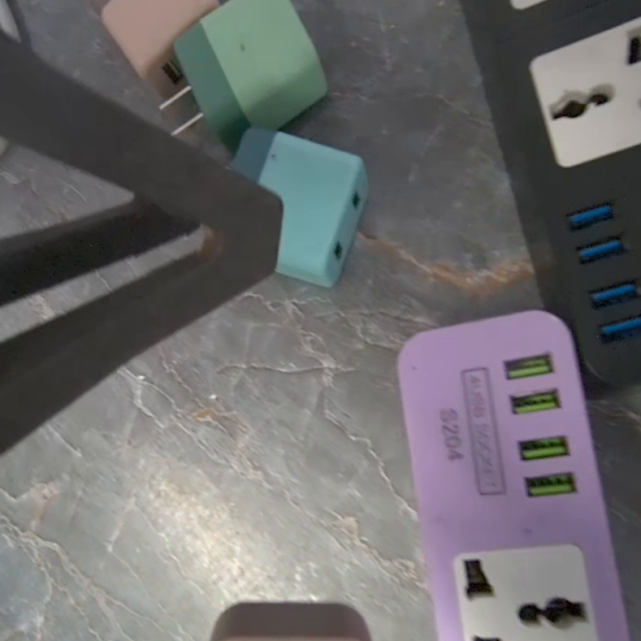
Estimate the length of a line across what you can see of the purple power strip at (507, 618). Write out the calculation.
Physical size: about 4.8 cm
Opposite edges: (438, 632), (621, 597)
Size in the image = sqrt((621 - 438)^2 + (632 - 597)^2) = 186 px
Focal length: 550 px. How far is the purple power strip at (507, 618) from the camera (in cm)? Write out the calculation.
Depth = focal length * physical size / size in the image = 550 * 4.8 / 186 = 14.2 cm
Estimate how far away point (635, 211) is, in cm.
15.2
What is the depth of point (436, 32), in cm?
20.5
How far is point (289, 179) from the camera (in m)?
0.188
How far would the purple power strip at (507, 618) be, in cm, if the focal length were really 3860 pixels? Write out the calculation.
Depth = focal length * physical size / size in the image = 3860 * 4.8 / 186 = 99.6 cm
